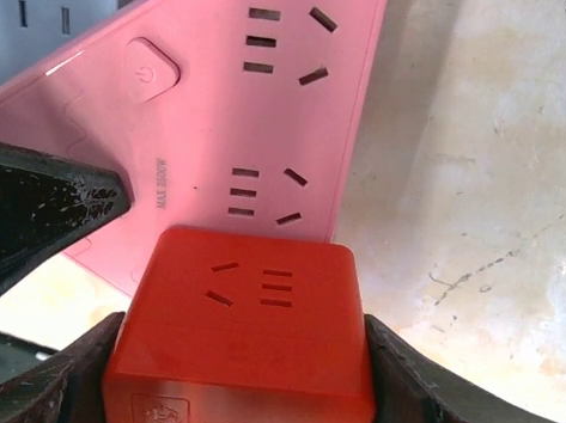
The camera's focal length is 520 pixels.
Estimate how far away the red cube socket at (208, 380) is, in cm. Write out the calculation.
Physical size ≈ 5.5 cm
Endpoints: (107, 369), (372, 398)
Apparent size = √((372 − 107)² + (398 − 369)²) = 267 px
Depth = focal length × physical size / apparent size = 520 × 5.5 / 267 = 10.7 cm
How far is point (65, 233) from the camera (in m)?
0.141
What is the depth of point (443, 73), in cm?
15.3
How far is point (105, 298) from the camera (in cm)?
24.5
